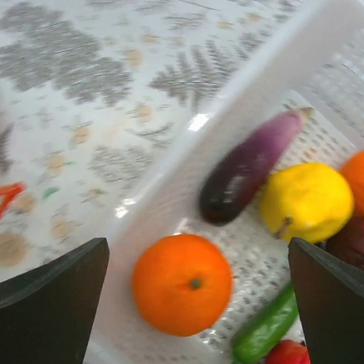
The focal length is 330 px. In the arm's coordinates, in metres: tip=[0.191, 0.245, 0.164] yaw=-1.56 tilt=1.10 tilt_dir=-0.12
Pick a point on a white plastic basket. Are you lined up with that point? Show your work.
White plastic basket: pixel (183, 163)
Spot straight below the gripper: (168, 256)
Error right in the picture ≈ 0.004 m
Error up in the picture ≈ 0.057 m
Picture right, in the arm's axes = (cos(yaw), sin(yaw)) = (cos(-1.56), sin(-1.56)) = (0.011, -1.000)
Picture up, in the arm's axes = (-sin(yaw), cos(yaw)) = (1.000, 0.011)
Move = error right × picture right + error up × picture up = 0.004 × (0.011, -1.000) + 0.057 × (1.000, 0.011) = (0.057, -0.003) m
Goal = tip + move = (0.191, 0.245) + (0.057, -0.003) = (0.248, 0.242) m
Length of the move = √(0.057² + (-0.003)²) = 0.057 m
Lined up (within 0.02 m)? 0.057 ≥ 0.02, so no
